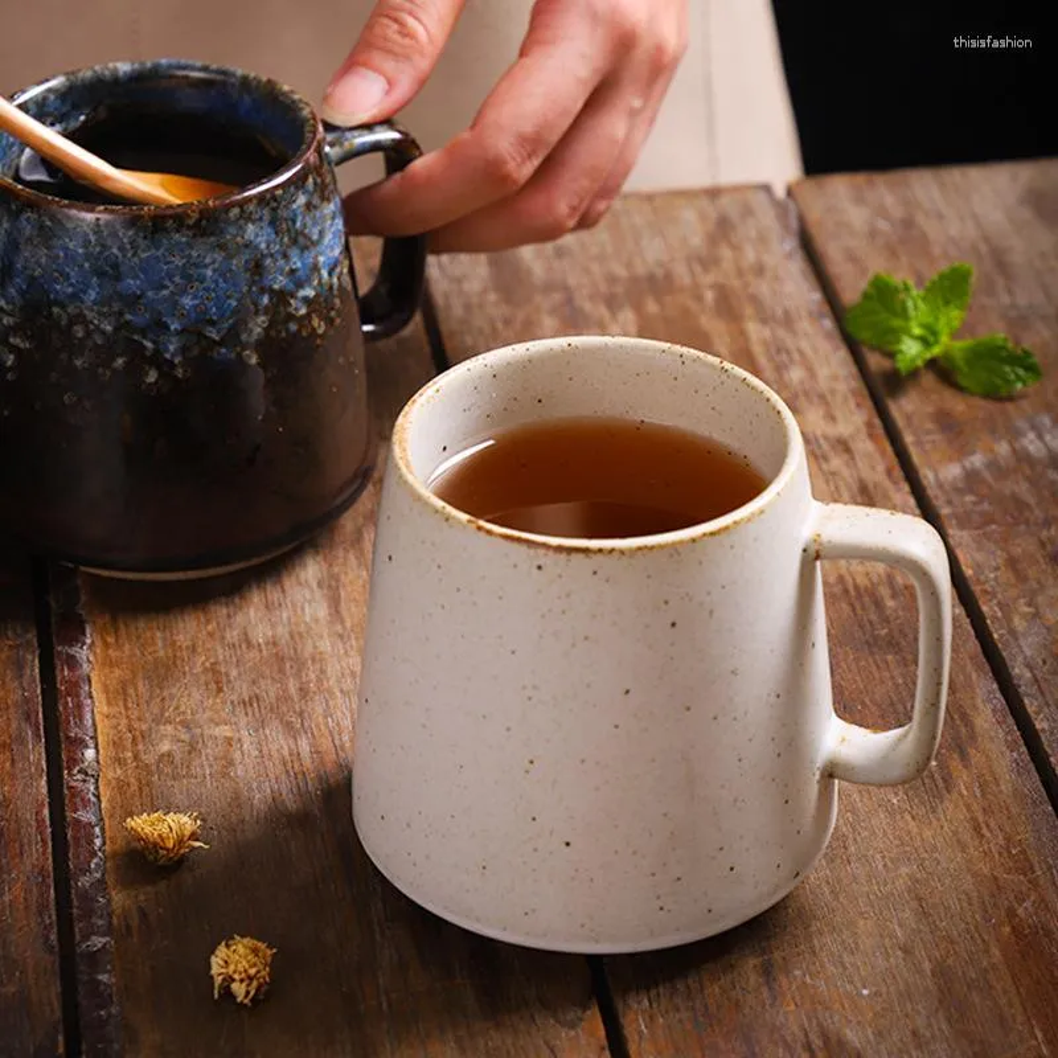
the mug rim located at [597, 541] length estimate: 8 centimetres
which farther the mint sprig located at [936, 332] vs the mug handle located at [931, 640]: the mint sprig
the white ceramic mug located at [618, 671] physical width: 12 centimetres
the mug handle located at [931, 640] breadth: 3 centimetres
the brown tea in mug located at [597, 478] actual length: 7 centimetres
